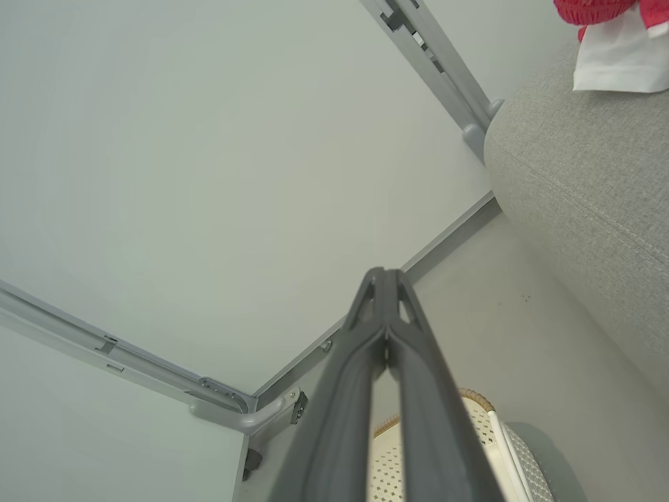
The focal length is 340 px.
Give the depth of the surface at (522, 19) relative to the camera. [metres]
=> 0.577
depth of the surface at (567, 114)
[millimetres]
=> 284
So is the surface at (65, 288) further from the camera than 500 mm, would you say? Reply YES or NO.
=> YES
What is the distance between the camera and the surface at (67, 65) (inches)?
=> 24.0
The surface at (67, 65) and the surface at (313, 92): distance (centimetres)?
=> 42.0
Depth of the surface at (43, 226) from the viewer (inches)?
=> 30.0
